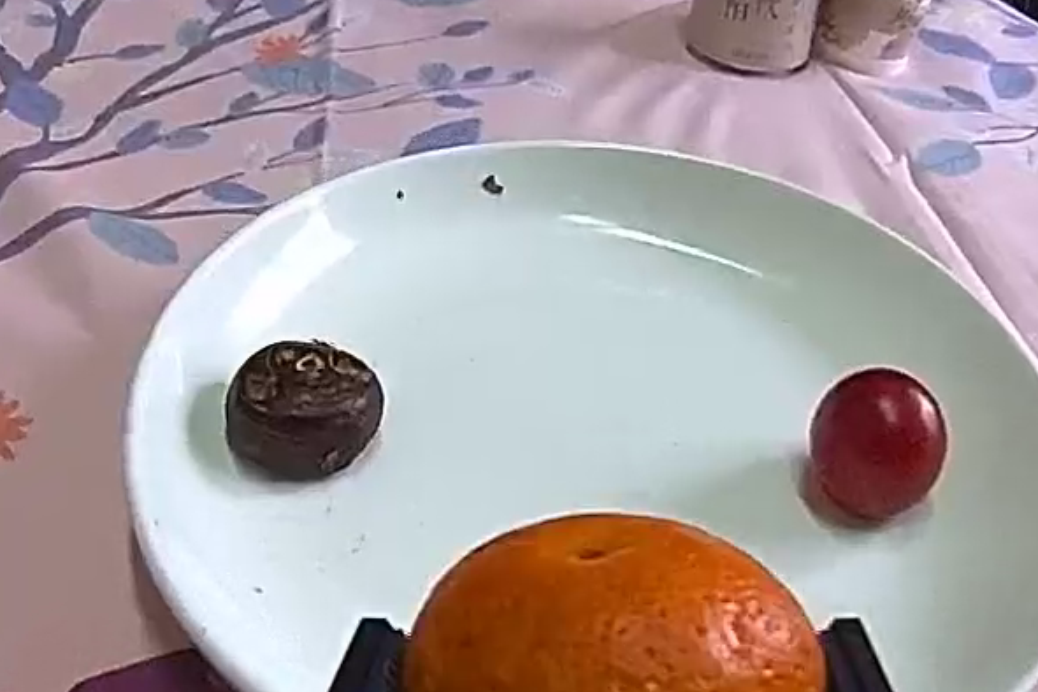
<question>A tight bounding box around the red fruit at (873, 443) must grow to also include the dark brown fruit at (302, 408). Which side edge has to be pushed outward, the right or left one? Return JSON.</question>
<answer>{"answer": "left"}</answer>
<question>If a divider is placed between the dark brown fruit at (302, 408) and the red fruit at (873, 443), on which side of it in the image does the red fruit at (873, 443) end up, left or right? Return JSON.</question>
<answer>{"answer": "right"}</answer>
